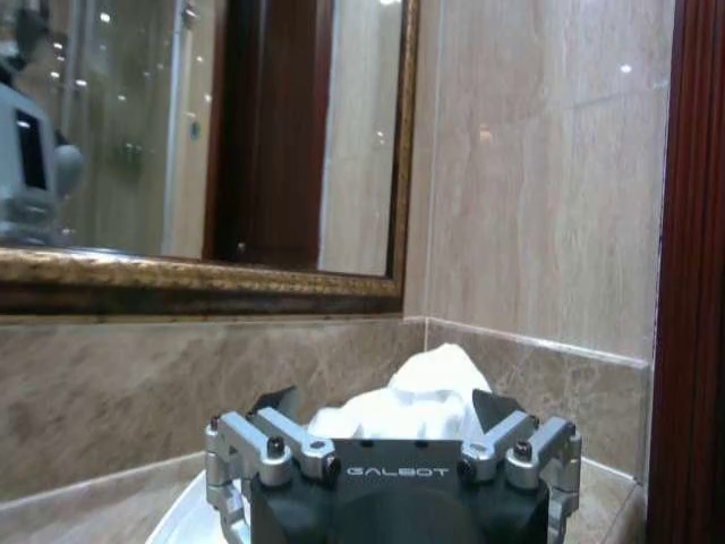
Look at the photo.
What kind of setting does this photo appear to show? It appears to be a bathroom with stone-look tiled walls.
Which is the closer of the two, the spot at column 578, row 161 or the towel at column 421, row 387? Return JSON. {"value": "towel at column 421, row 387"}
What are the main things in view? A gripper, white cloth, framed mirror, tiled walls
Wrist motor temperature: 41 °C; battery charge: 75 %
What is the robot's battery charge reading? 75 %
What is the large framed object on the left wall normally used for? It is a mirror, used for seeing one's reflection.
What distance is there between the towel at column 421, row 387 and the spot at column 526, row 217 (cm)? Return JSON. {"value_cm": 31.2}
